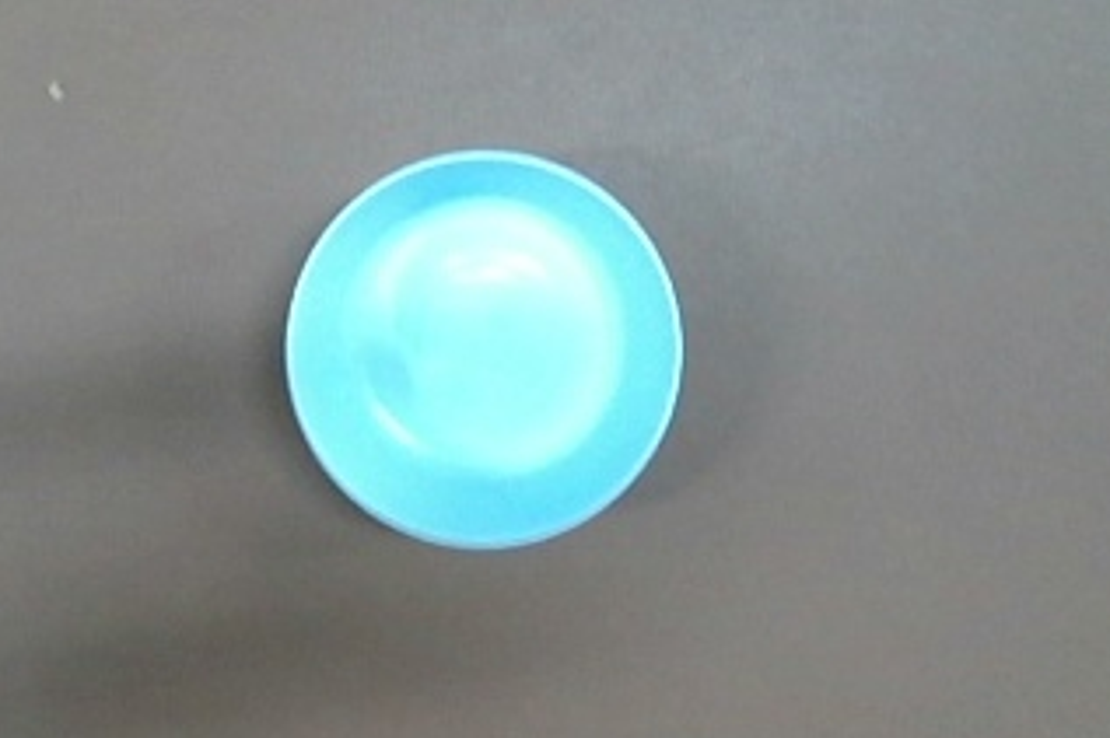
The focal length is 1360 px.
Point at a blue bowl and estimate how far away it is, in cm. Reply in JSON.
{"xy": [484, 348], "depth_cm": 45.2}
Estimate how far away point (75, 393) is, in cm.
46.1
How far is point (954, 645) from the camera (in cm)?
46.7
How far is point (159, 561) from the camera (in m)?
0.470
